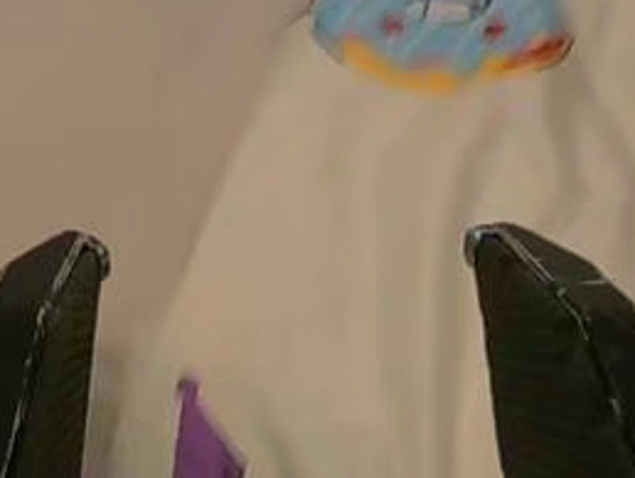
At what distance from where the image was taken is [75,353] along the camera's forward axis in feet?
0.31

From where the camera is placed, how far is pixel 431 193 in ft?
1.65

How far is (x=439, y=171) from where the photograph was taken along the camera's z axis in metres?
0.51

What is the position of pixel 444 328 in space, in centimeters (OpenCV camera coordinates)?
(5.6, 4.0, 46.8)

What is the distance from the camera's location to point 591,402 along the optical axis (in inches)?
3.33

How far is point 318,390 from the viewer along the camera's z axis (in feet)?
1.49

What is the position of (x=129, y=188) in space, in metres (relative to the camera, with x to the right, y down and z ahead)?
(-0.108, -0.028, 0.576)

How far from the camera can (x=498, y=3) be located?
1.879 feet

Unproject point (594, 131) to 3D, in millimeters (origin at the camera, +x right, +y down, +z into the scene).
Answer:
(142, -55, 538)

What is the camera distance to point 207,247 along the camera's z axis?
49.2 centimetres

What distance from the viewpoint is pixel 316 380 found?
455 millimetres

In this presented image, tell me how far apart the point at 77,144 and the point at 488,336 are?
51.9cm

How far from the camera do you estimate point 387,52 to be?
1.802 ft

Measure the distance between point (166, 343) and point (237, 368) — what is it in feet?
0.13
